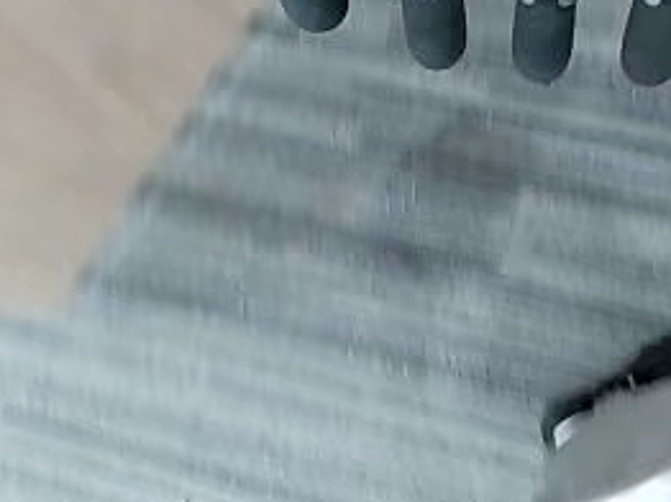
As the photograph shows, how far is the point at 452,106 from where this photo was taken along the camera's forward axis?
62.5 cm

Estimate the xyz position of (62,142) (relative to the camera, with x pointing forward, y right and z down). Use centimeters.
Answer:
(56.1, -17.1, -7.0)

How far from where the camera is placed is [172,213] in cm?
68.2

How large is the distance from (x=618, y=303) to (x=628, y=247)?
0.043 metres

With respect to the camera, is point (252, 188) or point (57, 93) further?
point (252, 188)

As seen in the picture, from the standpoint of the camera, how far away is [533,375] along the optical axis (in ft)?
1.882

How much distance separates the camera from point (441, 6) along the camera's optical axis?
6.93 inches

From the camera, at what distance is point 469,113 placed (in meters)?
0.620

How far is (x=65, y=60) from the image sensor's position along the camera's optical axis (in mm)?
519

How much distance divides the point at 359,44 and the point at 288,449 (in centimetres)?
32.3

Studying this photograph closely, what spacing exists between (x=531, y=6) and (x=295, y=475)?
50.7 cm

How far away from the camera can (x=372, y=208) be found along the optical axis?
63.2cm

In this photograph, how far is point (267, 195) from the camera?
2.166 ft

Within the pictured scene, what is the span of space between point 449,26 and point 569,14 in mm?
28

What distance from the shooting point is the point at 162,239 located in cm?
68.1

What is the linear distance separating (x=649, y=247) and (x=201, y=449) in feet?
1.224

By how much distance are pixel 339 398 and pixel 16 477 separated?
264mm

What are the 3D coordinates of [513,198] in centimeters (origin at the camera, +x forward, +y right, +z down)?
(59.9, 13.5, -4.1)

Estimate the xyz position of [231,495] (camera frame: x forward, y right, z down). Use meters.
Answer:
(0.630, -0.075, 0.184)

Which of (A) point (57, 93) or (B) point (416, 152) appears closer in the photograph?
(A) point (57, 93)
